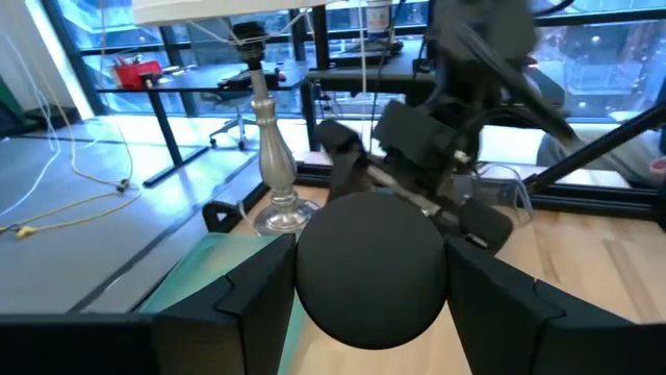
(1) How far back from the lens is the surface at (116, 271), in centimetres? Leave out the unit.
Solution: 182.3
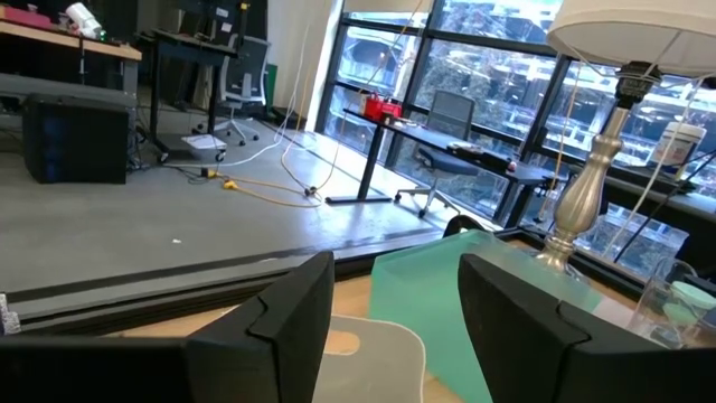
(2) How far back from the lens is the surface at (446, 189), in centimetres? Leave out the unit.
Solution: 370.7
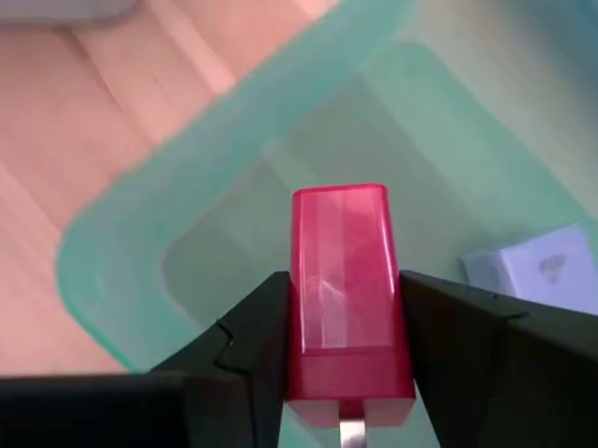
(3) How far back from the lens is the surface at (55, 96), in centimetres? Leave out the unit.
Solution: 16.7
